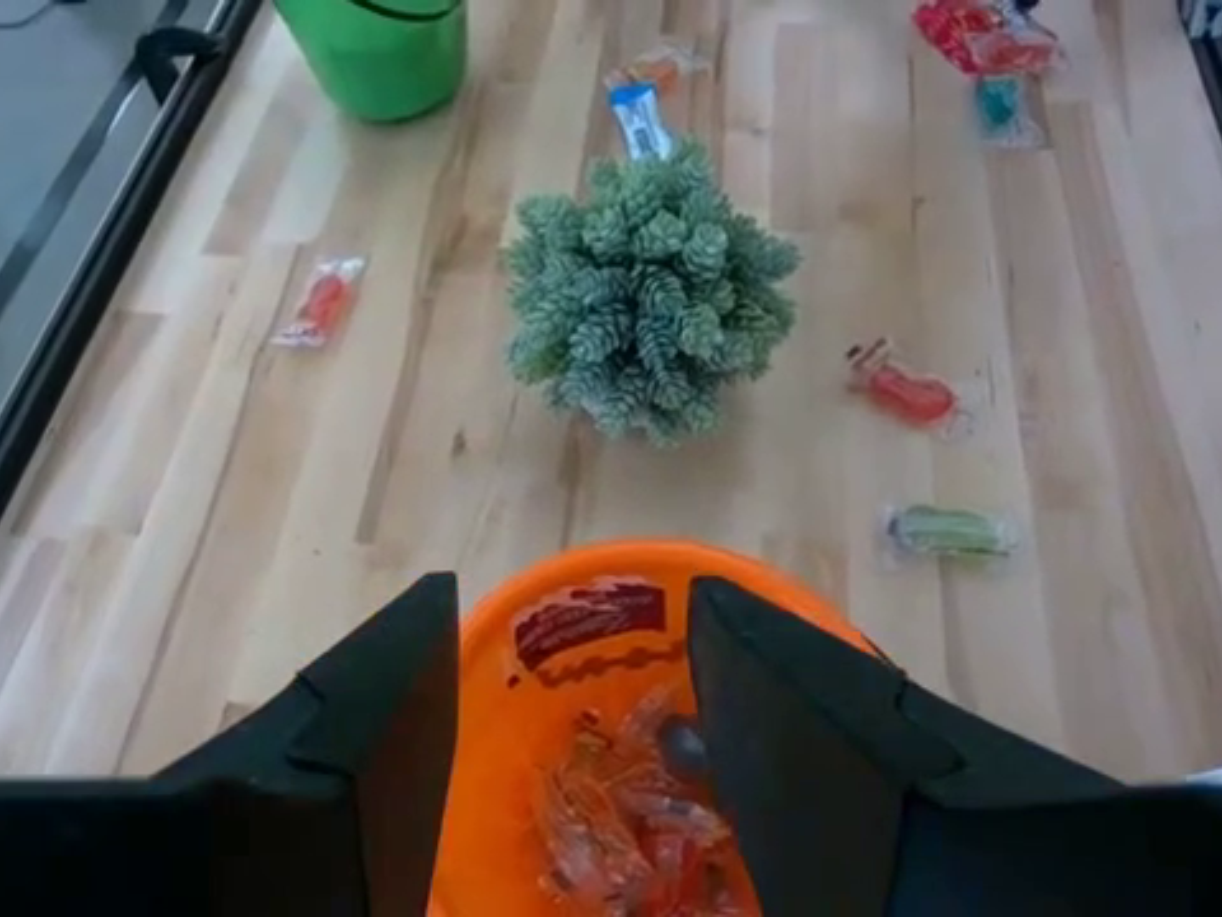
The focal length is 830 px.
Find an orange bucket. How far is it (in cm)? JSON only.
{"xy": [576, 632], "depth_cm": 32.8}
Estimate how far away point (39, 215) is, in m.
1.981
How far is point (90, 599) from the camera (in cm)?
46.7
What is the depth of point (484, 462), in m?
0.476
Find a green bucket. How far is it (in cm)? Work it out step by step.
Location: (383, 47)
Endpoints: (309, 61), (464, 61)
Apparent size = 464 - 309 = 155 px
Actual size ~ 11.2 cm
Distance = focal length * actual size / apparent size = 830 * 11.2 / 155 = 60.0 cm
